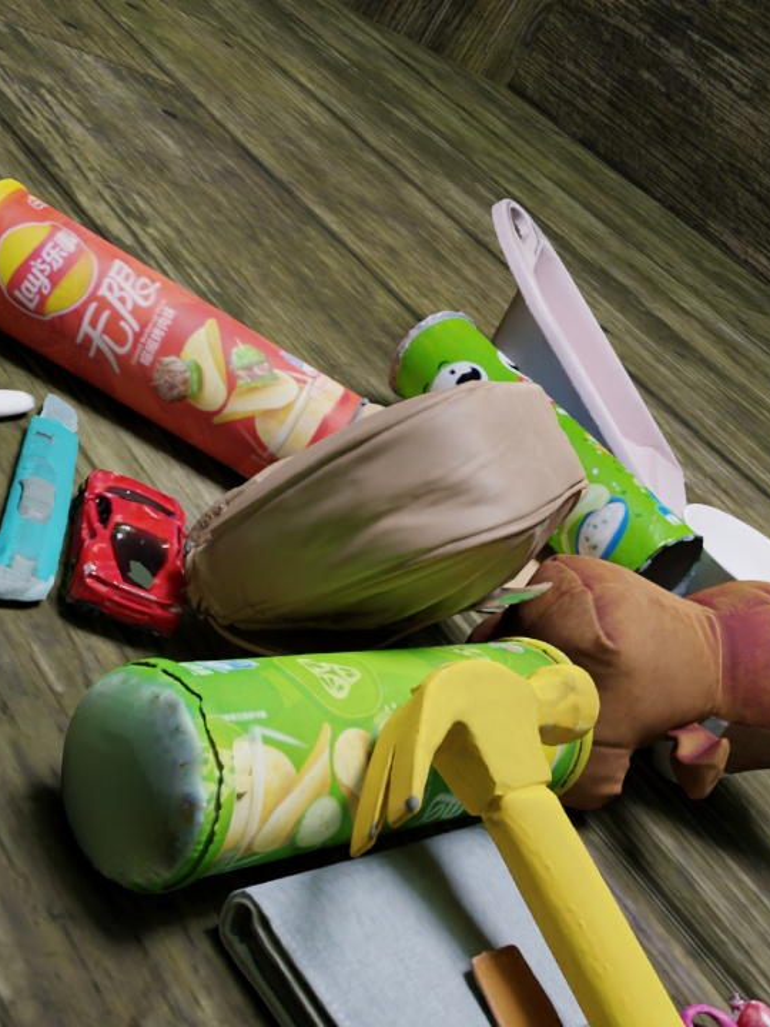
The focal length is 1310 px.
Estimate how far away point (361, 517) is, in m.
0.52
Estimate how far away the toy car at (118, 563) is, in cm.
54.9
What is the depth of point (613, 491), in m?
0.79
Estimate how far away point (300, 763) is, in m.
0.44
